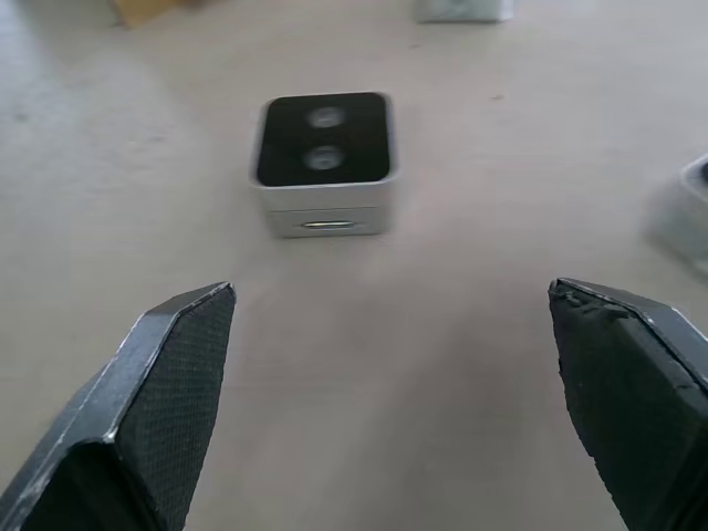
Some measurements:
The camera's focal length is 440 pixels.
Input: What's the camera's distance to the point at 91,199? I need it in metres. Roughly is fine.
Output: 0.15 m or so.
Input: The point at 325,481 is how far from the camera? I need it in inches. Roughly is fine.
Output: Maybe 3 in.
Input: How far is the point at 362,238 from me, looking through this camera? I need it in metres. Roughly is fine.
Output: Around 0.14 m.
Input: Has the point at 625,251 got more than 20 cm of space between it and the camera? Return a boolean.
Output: False
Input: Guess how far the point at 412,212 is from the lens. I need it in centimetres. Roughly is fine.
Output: Estimated at 14 cm.
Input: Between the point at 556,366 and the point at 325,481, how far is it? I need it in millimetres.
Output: I'd say 54 mm.
